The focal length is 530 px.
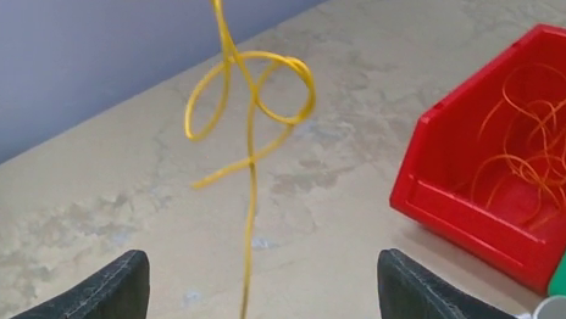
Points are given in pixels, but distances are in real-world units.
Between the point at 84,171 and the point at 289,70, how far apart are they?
25.4cm

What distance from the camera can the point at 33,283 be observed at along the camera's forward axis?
45.0 centimetres

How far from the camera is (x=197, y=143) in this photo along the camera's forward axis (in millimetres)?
552

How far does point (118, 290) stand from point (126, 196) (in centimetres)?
41.3

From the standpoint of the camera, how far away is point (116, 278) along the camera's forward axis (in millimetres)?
116

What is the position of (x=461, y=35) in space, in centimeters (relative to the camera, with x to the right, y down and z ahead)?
(19.1, -13.2, 58.7)

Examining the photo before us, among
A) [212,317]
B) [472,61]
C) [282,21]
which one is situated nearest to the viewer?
[212,317]

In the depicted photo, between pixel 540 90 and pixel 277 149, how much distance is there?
0.749 feet

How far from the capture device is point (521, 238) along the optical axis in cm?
31.6

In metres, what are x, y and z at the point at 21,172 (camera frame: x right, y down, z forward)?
(-0.297, 0.015, 0.591)

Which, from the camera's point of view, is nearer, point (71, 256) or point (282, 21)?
point (71, 256)

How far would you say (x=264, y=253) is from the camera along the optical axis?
0.412 meters

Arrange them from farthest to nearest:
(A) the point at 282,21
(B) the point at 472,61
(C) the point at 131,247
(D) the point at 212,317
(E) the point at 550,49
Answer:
(A) the point at 282,21
(B) the point at 472,61
(C) the point at 131,247
(E) the point at 550,49
(D) the point at 212,317

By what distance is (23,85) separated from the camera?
641 millimetres

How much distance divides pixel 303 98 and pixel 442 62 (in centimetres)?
14.6

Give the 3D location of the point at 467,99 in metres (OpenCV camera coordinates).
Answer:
(0.130, -0.042, 0.382)

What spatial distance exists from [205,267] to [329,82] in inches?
10.22

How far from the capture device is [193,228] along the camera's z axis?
45.4 cm

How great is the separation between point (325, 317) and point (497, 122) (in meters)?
0.196

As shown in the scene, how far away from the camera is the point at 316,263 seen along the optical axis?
39.3cm

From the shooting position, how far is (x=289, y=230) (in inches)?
16.78

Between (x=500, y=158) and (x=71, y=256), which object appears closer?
(x=500, y=158)

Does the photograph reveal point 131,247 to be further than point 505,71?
Yes
